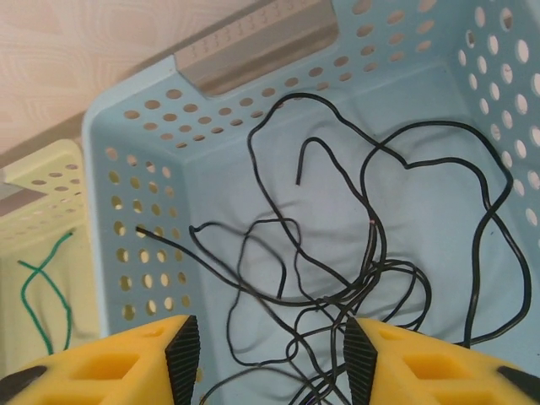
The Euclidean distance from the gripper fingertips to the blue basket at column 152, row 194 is 5.7 in.
